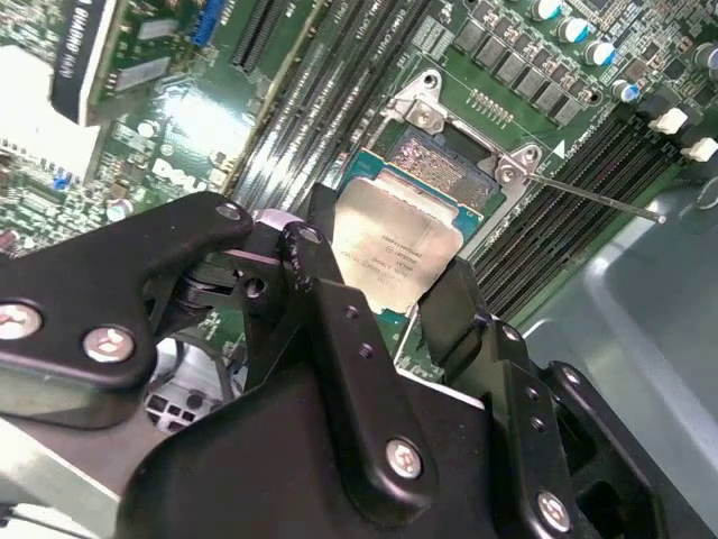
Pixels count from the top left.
Operator: Which has the larger depth value, the surface at <564, 57> or the surface at <478, 261>?
Robot: the surface at <478, 261>
Operator: how far is the surface at <564, 57> from the surface at <671, 80> in real life
Use mm.
Robot: 47 mm
Operator: What's farther from the viewpoint: the surface at <334, 374> or the surface at <671, 80>?
Robot: the surface at <671, 80>
Operator: how far away is the surface at <620, 20> from the camera in this shot
Use mm.
Robot: 172 mm
Operator: From the camera, how far is the surface at <173, 300>? Use mm.
Robot: 99 mm
Operator: distance from camera to the surface at <468, 195>? Use mm.
Robot: 206 mm
